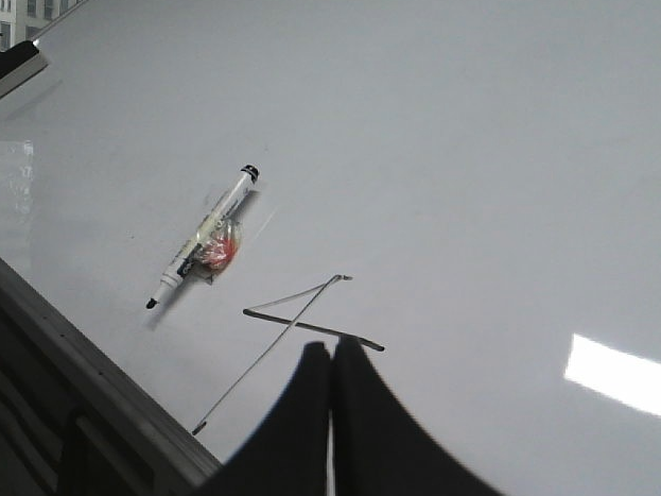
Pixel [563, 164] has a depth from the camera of 36.1 cm.
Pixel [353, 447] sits 7.5 cm from the camera.
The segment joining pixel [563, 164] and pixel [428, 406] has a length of 19.4 cm.
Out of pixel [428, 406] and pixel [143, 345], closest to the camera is pixel [428, 406].
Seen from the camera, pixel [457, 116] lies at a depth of 42.2 cm.
